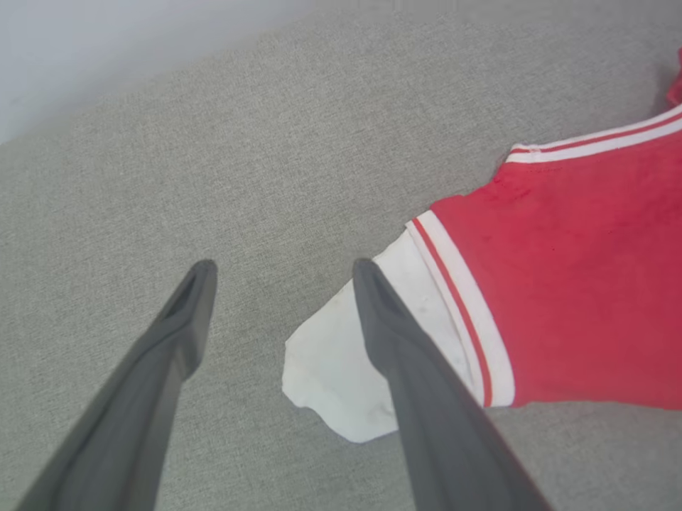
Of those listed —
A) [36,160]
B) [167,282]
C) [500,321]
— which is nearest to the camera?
[500,321]

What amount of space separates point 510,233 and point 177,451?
23.6 centimetres

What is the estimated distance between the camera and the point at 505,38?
277 mm

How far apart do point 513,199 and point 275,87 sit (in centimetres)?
19.3

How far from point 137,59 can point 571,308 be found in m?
0.547

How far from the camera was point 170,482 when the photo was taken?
193mm

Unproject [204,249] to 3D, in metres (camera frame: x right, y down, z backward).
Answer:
(-0.093, -0.004, -0.228)

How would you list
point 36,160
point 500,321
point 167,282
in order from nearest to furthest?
point 500,321, point 167,282, point 36,160

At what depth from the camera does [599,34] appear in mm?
276

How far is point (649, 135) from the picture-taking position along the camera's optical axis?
0.228 m

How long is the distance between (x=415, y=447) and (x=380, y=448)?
153mm

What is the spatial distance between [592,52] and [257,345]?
325mm

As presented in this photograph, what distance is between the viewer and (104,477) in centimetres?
5.1

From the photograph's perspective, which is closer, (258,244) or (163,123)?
(258,244)

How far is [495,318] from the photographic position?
0.195 metres

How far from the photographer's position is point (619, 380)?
0.186 m

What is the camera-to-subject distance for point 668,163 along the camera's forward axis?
22.1cm

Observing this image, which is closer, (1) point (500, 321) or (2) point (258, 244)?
(1) point (500, 321)

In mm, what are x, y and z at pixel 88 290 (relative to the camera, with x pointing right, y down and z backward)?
(-177, 25, -223)

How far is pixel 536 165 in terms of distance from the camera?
235 millimetres

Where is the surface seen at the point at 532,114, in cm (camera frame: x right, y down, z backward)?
(13.3, -9.9, -25.4)

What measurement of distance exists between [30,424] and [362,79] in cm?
34.0
